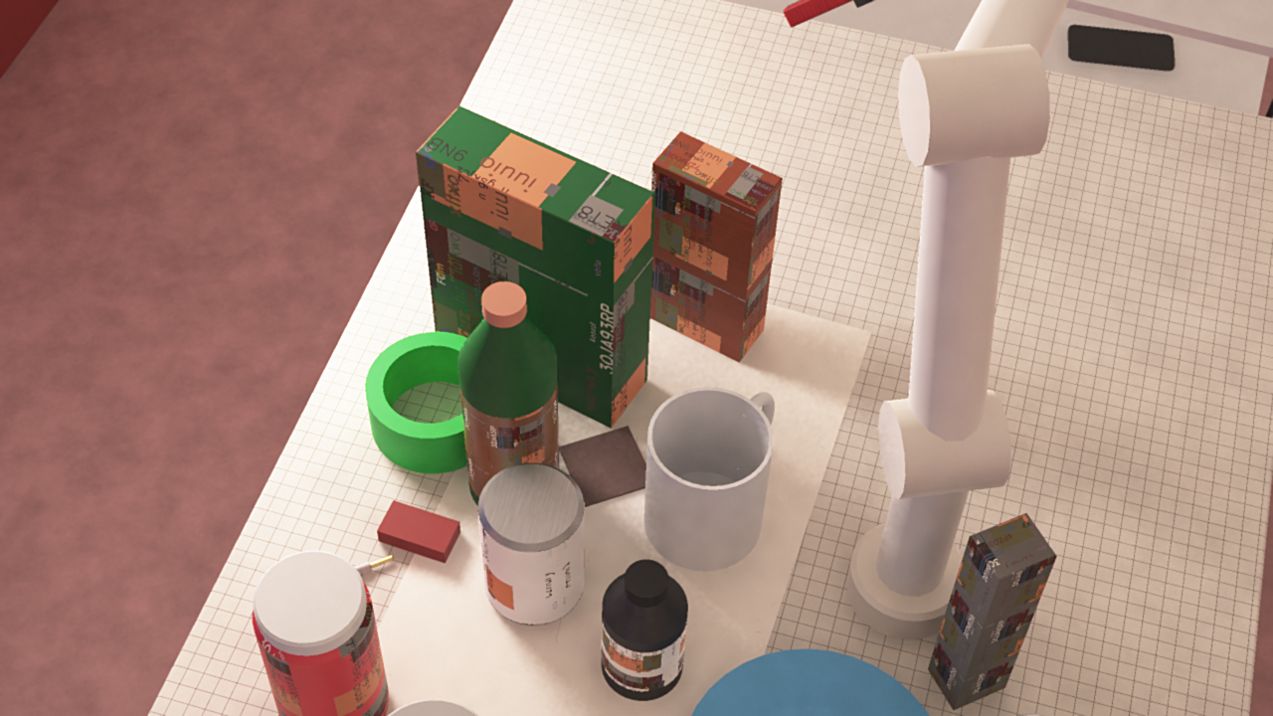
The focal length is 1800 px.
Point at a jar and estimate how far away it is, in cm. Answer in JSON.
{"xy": [319, 637], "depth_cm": 113.8}
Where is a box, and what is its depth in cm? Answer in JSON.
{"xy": [712, 245], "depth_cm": 138.3}
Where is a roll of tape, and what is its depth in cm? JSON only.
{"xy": [402, 376], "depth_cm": 142.9}
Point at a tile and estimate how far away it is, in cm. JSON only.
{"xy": [606, 465], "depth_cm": 140.3}
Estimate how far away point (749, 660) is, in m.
1.288
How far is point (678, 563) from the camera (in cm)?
134.9
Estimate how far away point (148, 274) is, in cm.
264.6
